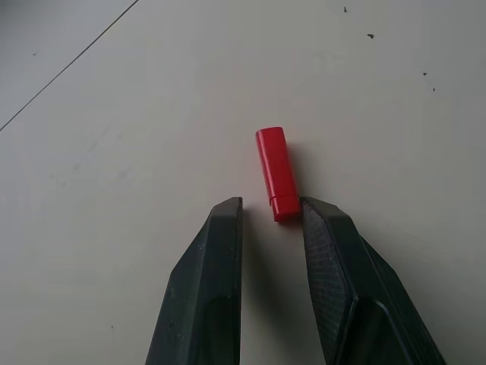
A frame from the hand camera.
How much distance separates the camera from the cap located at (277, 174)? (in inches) 3.9 inches
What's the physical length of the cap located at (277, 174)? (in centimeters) 3.2 centimeters
